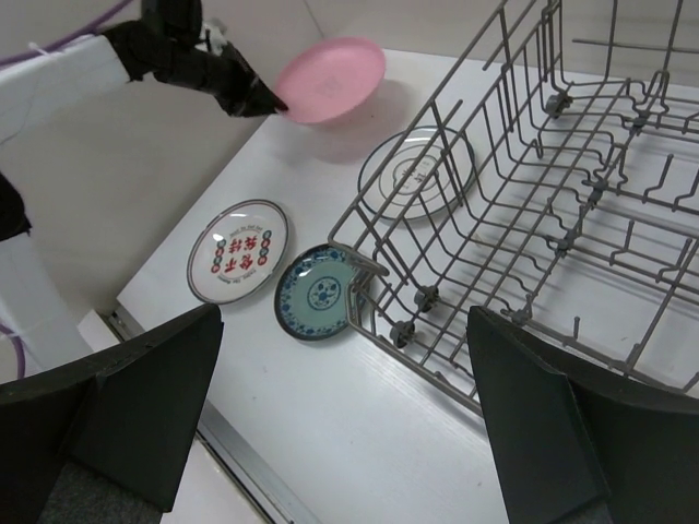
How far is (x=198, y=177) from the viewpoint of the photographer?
852mm

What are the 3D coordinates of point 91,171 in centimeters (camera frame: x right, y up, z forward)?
(-44.8, 14.6, 71.0)

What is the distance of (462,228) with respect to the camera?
1.896 feet

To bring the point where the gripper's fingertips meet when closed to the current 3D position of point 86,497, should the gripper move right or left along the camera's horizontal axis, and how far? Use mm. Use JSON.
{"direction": "left", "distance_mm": 44}

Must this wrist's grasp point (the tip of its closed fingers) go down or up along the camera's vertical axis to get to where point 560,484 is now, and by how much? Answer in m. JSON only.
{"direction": "down", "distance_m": 0.023}

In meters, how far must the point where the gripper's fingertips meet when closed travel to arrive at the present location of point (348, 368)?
0.411

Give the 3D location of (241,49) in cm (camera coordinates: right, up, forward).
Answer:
(-22.6, 40.4, 82.1)

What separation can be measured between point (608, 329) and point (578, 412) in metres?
0.422

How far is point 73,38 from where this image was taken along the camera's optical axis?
469 mm

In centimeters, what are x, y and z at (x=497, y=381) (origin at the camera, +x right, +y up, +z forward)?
(3.7, -3.3, 11.6)

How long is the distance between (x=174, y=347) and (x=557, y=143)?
58.1cm

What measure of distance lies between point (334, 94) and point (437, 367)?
0.473 meters

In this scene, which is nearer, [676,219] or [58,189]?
[676,219]

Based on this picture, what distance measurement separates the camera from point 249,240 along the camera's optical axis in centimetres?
72.6

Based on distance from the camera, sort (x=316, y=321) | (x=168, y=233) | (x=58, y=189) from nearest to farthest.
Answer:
(x=316, y=321) < (x=58, y=189) < (x=168, y=233)

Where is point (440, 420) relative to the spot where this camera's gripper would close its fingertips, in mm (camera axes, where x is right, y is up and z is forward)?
(95, -158, 319)

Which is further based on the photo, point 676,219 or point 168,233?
point 168,233

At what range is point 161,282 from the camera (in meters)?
0.773

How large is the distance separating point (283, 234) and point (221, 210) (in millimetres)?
182

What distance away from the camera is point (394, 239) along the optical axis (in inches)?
24.07

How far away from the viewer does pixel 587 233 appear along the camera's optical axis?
48.5cm

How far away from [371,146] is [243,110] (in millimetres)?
215

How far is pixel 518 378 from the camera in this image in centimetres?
10.1

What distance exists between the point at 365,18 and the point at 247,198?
1.336 feet

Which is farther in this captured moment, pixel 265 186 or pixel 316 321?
pixel 265 186

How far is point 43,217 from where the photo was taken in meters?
0.684

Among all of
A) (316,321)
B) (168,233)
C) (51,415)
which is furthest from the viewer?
(168,233)
